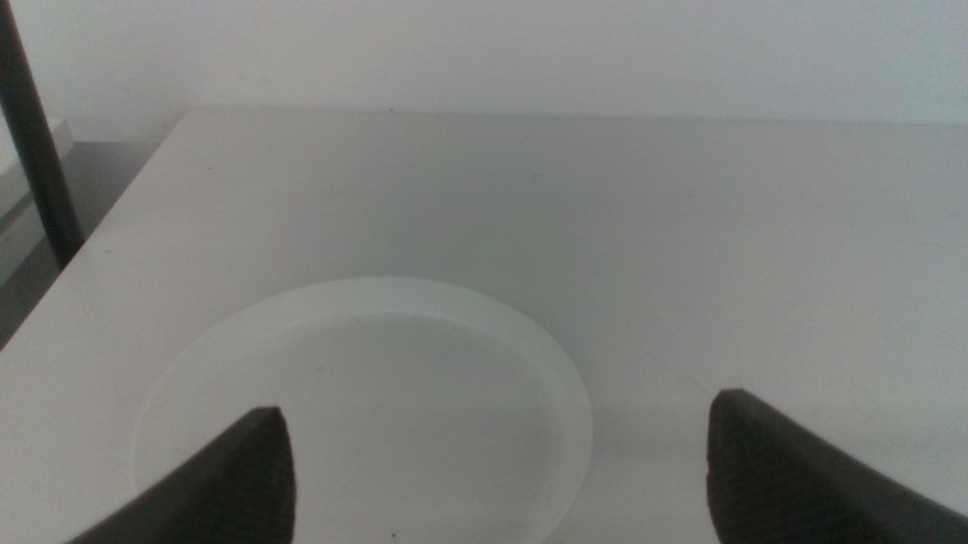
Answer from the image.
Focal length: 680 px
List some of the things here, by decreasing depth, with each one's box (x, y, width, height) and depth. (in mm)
1. black pole: [0, 0, 83, 267], 371 mm
2. white plate: [132, 278, 459, 266], 322 mm

